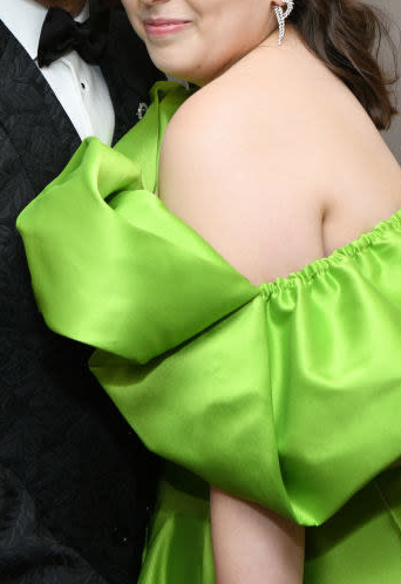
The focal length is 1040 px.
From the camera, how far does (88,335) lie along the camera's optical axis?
3.18 feet

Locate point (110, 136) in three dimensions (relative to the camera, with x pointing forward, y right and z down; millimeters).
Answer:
(1401, -122, -211)

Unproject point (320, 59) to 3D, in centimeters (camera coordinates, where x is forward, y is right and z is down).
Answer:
(126, 15, -29)

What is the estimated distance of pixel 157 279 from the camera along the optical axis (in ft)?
3.14

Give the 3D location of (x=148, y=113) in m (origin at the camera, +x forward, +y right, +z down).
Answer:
(1.33, -0.07, -0.23)

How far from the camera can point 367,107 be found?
1.33 metres

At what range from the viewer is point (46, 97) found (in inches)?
48.1

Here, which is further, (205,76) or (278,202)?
(205,76)

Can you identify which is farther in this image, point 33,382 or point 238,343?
point 33,382

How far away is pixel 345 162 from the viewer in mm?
1082

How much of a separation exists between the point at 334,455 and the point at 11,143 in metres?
0.51

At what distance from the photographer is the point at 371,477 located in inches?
38.9

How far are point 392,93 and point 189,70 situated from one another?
777 millimetres

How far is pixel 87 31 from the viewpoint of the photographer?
4.33 feet

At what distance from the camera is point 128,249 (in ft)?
3.15

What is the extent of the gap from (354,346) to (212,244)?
6.8 inches

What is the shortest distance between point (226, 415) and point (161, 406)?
0.08 m

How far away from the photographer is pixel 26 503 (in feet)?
3.68

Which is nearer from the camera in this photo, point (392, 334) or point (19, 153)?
point (392, 334)

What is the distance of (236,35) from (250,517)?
544 mm

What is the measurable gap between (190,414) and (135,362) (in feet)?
0.28
